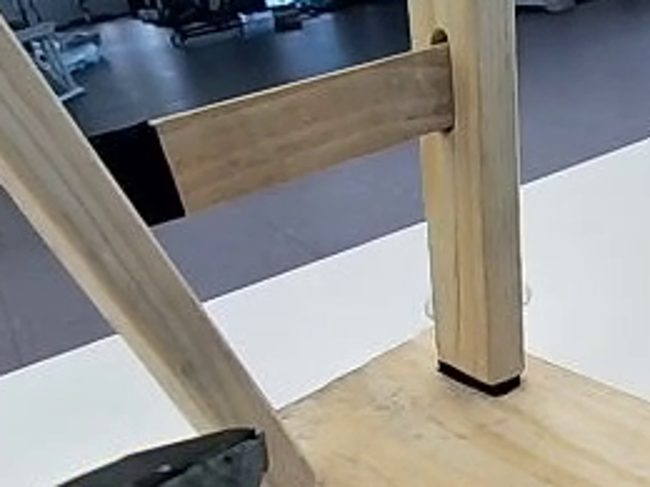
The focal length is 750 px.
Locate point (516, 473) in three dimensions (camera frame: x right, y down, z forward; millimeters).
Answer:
(58, 70, 224)

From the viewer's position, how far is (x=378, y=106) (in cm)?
25.1

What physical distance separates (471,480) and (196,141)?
4.94 inches

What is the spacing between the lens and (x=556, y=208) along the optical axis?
0.50 m

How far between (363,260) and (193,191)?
27.1 centimetres

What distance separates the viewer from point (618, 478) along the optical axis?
0.21 metres

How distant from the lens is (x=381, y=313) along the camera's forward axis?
1.370ft

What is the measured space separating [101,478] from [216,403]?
0.14 m

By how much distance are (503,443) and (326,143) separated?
0.359 ft

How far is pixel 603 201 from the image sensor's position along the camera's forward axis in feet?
1.62

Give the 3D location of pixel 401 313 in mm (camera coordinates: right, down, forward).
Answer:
(40, 36, 413)

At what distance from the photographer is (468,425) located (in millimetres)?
255

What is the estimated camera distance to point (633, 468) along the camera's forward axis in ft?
0.69

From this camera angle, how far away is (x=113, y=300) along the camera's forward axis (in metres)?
0.21

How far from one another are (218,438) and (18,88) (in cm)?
12.6

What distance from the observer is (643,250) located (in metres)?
0.41

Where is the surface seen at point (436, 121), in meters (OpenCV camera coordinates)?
(0.037, -0.039, 0.260)
